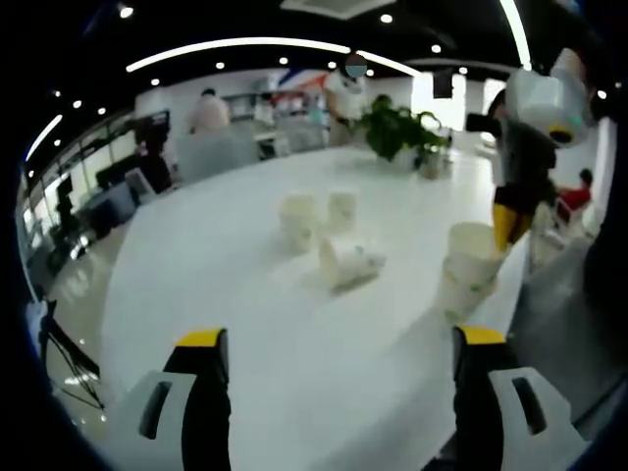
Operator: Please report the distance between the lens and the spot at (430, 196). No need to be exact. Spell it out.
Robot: Sixty centimetres
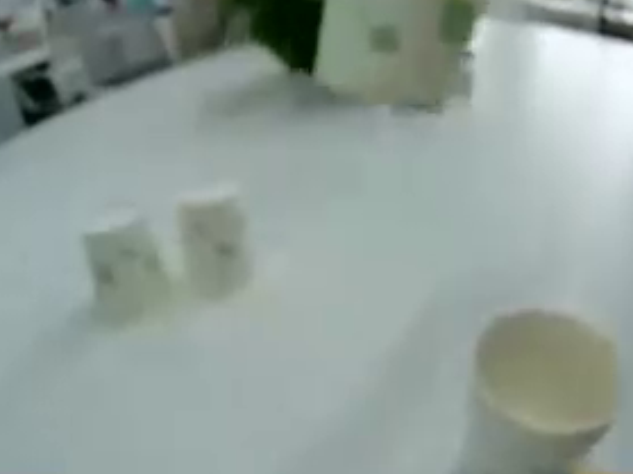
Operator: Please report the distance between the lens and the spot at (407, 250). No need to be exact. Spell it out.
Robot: Forty-four centimetres
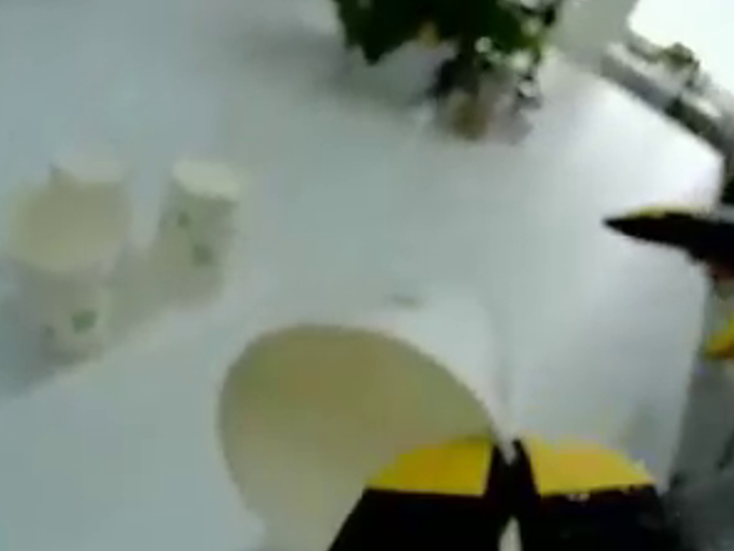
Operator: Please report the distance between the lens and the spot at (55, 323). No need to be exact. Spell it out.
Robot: Twenty-seven centimetres
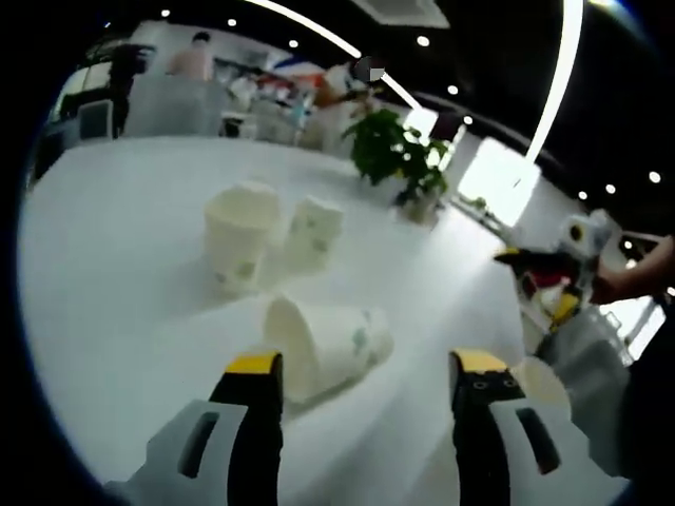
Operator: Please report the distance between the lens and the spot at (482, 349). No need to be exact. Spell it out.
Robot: Twenty-nine centimetres
